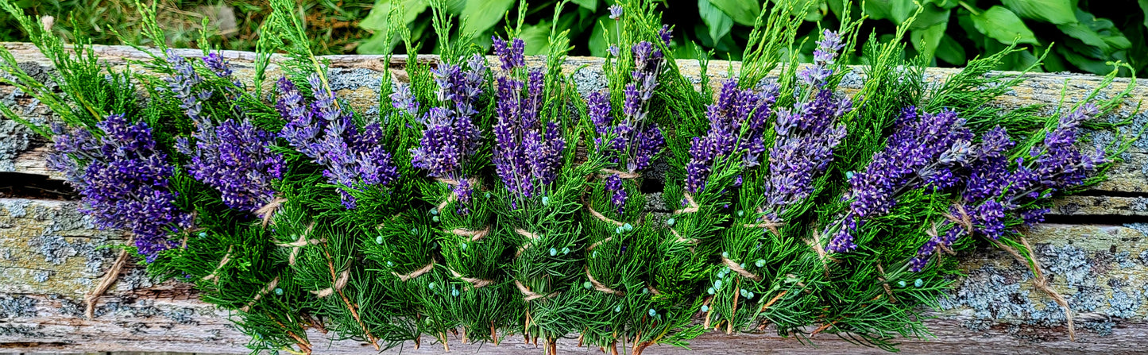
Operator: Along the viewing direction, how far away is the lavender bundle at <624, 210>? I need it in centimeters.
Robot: 48.6
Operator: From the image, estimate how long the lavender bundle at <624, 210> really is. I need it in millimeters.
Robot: 240
